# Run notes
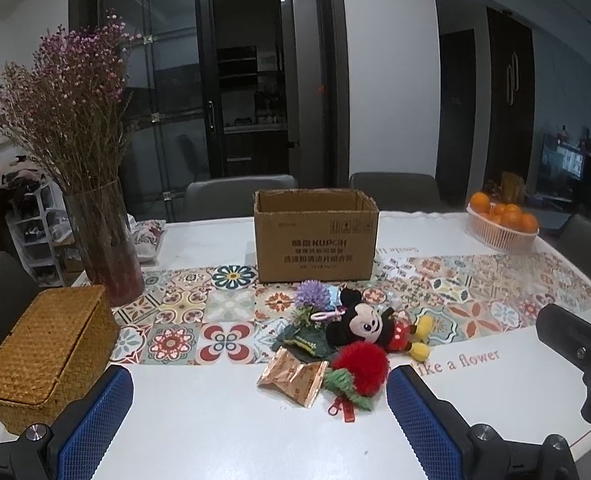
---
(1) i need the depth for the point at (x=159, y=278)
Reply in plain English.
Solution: Somewhere near 0.634 metres.
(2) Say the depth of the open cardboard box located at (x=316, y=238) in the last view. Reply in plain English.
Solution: It's roughly 0.577 metres from the lens.
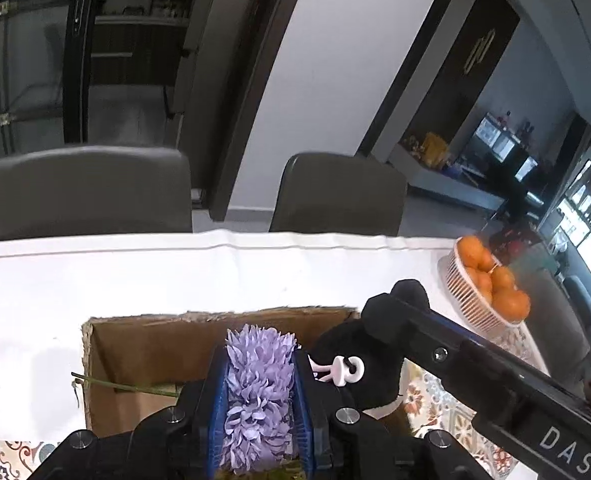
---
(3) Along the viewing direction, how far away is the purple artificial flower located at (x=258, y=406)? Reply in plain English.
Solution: Approximately 0.093 metres.
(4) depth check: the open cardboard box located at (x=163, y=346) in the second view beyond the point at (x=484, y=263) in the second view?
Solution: no
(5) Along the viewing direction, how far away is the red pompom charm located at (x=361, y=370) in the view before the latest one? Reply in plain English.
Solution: Approximately 0.346 metres.
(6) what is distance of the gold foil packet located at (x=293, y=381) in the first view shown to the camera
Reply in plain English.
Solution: Maybe 0.364 metres.
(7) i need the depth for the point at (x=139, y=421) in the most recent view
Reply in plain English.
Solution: Its depth is about 0.246 metres.
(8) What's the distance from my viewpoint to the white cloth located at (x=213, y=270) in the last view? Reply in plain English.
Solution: About 0.440 metres from the camera.
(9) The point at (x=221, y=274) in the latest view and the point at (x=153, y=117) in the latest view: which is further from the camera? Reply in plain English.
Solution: Probably the point at (x=153, y=117) in the latest view.
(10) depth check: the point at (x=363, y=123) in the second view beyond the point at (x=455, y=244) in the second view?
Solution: yes
